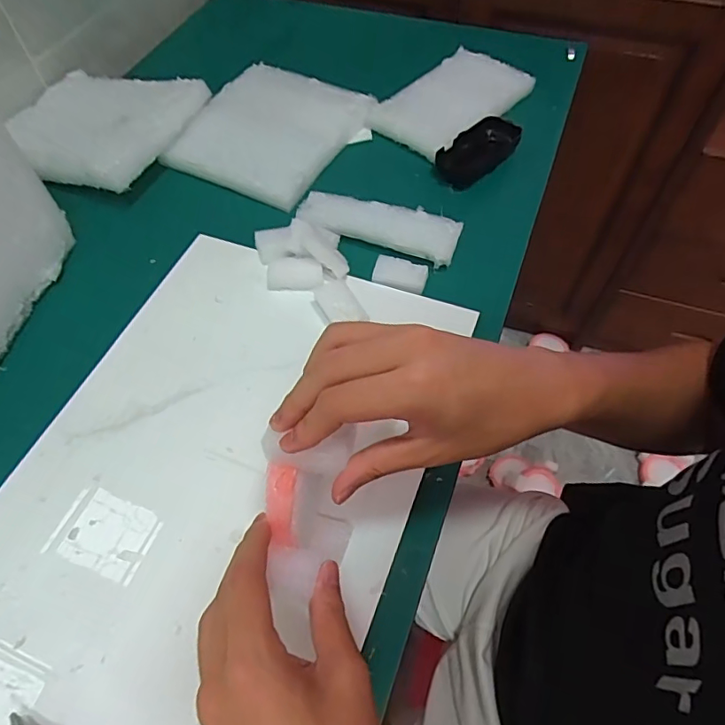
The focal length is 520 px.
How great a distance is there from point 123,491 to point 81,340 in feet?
0.606

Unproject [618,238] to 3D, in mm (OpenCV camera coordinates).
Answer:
(493, -238, 1000)

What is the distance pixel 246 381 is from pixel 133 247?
0.227m

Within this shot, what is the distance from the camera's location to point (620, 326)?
1.240 meters

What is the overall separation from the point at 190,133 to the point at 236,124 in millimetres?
57

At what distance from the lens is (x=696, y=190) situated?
0.893 m

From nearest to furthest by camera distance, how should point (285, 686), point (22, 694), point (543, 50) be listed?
point (285, 686), point (22, 694), point (543, 50)

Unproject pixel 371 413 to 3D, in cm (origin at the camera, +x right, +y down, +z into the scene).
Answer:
(0.4, 2.3, 23.9)

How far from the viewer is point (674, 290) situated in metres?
1.100

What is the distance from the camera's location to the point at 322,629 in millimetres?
256

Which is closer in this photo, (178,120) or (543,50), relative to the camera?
(178,120)

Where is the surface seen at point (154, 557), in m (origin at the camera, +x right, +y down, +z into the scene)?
(-0.147, 0.138, 0.367)

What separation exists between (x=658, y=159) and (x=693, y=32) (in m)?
0.184

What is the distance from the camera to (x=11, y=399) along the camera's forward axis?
46.0cm

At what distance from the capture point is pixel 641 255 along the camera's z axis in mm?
1047

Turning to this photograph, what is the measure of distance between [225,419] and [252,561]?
0.622ft

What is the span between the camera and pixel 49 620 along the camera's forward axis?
0.345 meters

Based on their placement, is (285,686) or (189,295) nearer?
(285,686)

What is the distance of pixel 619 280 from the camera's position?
112.1 cm

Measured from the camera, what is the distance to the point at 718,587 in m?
0.226

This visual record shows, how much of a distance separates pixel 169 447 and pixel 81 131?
41.9 centimetres

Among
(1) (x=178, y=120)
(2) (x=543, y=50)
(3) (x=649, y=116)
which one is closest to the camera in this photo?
(1) (x=178, y=120)

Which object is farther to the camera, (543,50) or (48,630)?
(543,50)
